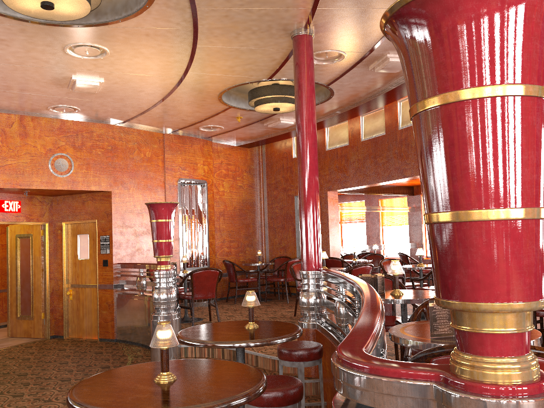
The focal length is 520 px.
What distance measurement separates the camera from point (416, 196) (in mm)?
11665

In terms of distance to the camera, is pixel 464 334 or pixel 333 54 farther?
pixel 333 54

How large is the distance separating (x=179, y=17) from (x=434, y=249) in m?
4.27

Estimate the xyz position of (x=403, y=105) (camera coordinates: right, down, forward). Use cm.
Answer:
(209, -157, 833)

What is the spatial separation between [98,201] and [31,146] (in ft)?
4.50

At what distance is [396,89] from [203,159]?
426 centimetres

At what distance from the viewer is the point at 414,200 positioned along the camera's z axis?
38.5 ft

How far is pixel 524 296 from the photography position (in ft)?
3.19

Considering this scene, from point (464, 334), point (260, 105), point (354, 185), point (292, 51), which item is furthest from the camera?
point (354, 185)

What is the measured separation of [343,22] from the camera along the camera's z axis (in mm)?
5001

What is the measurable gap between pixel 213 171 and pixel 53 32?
5.57m

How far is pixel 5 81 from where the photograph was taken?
6.39 metres

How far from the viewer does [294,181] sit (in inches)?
425

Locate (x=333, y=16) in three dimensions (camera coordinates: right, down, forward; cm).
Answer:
(57, -174, 485)

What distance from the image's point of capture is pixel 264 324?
3689 millimetres

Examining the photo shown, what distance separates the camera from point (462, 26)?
976 millimetres

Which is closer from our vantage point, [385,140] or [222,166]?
[385,140]

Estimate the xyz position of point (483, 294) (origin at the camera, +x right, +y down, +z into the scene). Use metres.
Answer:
(0.40, 0.17, 0.98)

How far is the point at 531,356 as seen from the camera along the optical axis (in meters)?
1.01

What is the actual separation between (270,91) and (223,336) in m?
4.50

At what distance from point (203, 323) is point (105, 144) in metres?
3.37

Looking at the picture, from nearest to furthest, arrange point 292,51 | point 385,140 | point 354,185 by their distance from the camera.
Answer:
point 292,51 < point 385,140 < point 354,185

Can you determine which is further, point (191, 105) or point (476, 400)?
point (191, 105)
